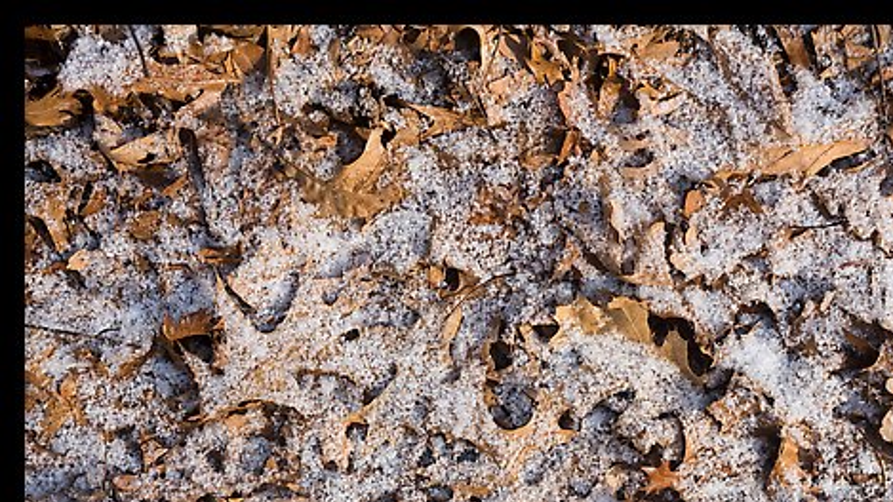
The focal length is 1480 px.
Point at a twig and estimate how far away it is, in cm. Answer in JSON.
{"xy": [882, 88], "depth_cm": 138.6}
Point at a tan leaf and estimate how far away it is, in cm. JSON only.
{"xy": [808, 156], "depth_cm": 138.0}
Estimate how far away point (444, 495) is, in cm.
137.9
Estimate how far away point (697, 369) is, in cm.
138.2
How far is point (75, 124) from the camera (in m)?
1.389
